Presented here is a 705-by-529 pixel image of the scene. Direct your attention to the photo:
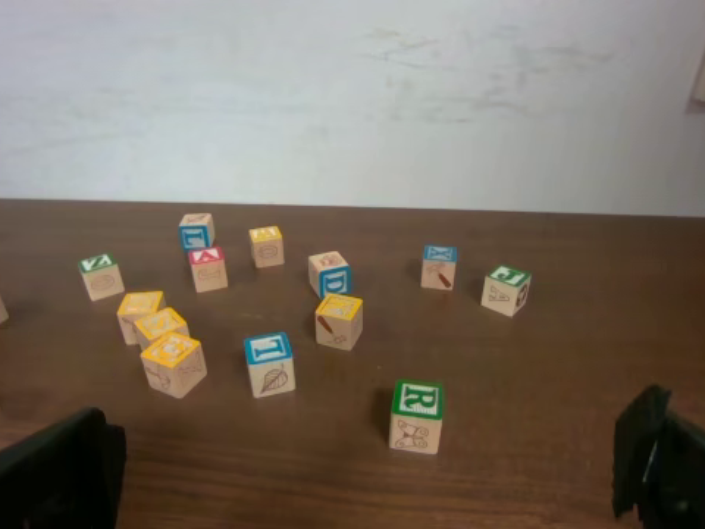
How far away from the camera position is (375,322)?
0.42 meters

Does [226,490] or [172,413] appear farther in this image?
[172,413]

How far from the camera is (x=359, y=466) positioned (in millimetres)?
289

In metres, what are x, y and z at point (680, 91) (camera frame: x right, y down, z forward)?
(0.391, -0.206, 0.569)

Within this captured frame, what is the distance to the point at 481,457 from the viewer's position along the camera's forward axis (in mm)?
296

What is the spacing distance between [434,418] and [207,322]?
0.22m

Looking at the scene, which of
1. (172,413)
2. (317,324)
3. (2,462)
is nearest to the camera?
(2,462)

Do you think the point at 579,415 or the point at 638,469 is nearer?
the point at 638,469

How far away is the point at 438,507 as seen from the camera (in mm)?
266

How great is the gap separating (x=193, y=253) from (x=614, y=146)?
0.52 metres

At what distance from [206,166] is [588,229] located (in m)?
0.49

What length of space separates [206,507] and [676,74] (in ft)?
2.15

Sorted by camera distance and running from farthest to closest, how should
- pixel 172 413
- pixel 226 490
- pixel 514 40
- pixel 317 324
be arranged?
pixel 514 40, pixel 317 324, pixel 172 413, pixel 226 490

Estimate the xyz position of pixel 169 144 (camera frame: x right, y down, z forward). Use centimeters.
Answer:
(-24.0, -15.7, 61.8)

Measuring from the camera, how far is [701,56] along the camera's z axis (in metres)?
0.55

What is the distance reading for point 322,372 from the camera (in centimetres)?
36.0

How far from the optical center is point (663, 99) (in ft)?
1.88

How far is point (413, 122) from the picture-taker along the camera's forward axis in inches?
23.14

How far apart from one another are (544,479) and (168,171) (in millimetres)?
567

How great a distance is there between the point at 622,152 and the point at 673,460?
623 millimetres

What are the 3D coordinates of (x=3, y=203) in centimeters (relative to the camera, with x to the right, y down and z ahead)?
(-49.1, -8.6, 65.5)

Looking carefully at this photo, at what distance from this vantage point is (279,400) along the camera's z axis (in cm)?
33.6

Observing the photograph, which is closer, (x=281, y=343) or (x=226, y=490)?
(x=226, y=490)
